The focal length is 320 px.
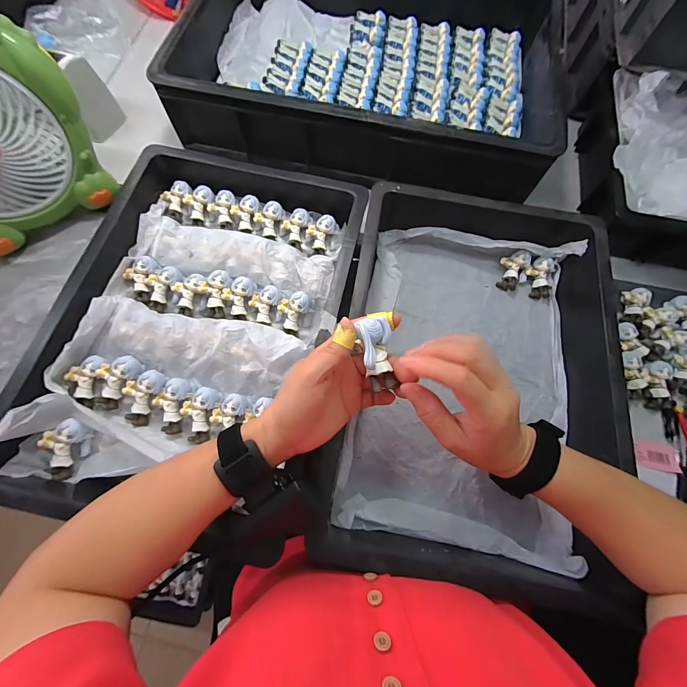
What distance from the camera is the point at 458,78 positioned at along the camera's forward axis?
22.22 inches

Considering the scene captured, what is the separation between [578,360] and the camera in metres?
0.403

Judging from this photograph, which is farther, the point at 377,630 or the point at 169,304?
the point at 169,304

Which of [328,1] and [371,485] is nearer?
[371,485]

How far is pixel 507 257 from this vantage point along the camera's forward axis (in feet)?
1.604

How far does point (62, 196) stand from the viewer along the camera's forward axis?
0.479 meters

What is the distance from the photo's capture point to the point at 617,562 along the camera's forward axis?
264 mm

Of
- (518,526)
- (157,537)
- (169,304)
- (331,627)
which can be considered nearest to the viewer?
(331,627)

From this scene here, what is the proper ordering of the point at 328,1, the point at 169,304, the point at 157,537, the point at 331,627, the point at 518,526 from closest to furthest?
the point at 331,627, the point at 157,537, the point at 518,526, the point at 169,304, the point at 328,1

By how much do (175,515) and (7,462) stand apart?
243 mm

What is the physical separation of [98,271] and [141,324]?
3.44 inches

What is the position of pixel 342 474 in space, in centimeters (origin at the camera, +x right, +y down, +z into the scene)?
(-0.1, 14.8, 36.5)

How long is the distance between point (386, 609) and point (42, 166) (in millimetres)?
693

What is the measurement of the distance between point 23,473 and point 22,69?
441mm

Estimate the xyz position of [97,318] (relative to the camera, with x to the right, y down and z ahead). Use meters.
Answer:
(-0.294, -0.029, 0.384)

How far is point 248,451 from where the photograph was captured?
0.828 feet

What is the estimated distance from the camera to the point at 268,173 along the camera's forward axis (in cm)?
43.4

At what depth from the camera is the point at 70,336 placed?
0.372m

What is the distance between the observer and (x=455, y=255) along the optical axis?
19.91 inches

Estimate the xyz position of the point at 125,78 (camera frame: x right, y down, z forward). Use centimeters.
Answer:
(-41.7, -50.6, 61.7)

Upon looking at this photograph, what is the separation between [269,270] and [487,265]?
1.082ft

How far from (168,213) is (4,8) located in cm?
60.2

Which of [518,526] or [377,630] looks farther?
[518,526]
